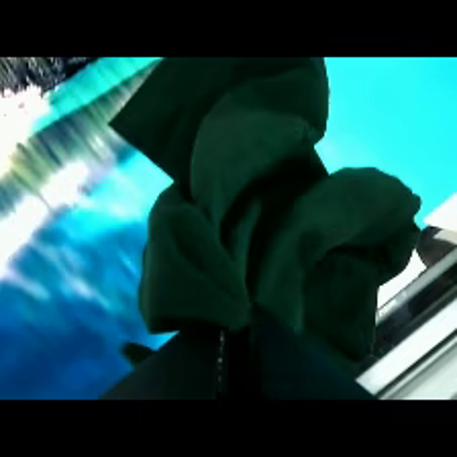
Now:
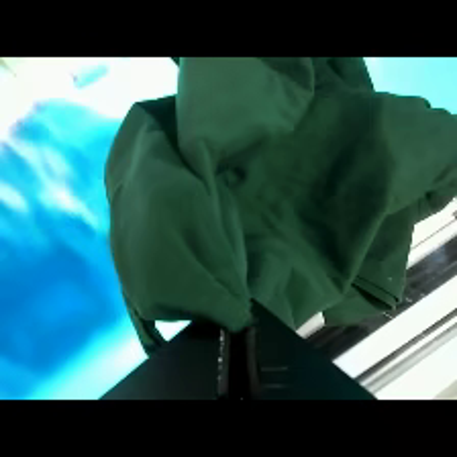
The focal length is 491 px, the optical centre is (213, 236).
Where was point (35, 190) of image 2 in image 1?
[56, 279]
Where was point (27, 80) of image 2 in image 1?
[46, 190]
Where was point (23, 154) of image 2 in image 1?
[45, 250]
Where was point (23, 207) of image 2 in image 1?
[46, 294]
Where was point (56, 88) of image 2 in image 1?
[69, 194]
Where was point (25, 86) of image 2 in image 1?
[44, 195]
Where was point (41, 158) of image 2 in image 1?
[60, 252]
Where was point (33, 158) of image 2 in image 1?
[53, 252]
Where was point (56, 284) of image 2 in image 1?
[77, 358]
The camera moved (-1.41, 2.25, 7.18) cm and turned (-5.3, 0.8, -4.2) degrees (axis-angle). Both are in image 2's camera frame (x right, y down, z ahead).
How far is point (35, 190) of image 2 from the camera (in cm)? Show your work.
Same point in image 1: (56, 279)
Lens distortion: small
With the camera's turn undone = (56, 279) rotated by (5.3, -0.8, 4.2) degrees = (48, 222)
Parallax in y = 222 - 190 = 32 px
Pixels from centre = 222 - 236 = -14 px
Depth = (focal length × move down - pixels from centre × move ahead) / parallax = (491 × 2.25 - (-14) × 7.18) / 32 = (1104.75 - (-100.52)) / 32 = 1205.27 / 32 = 37.7 cm
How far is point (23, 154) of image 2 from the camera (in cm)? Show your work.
Same point in image 1: (45, 250)
Lens distortion: small
With the camera's turn undone = (45, 250) rotated by (5.3, -0.8, 4.2) degrees = (38, 192)
Parallax in y = 192 - 154 = 38 px
Pixels from centre = 192 - 236 = -44 px
Depth = (focal length × move down - pixels from centre × move ahead) / parallax = (491 × 2.25 - (-44) × 7.18) / 38 = (1104.75 - (-315.92)) / 38 = 1420.67 / 38 = 37.4 cm
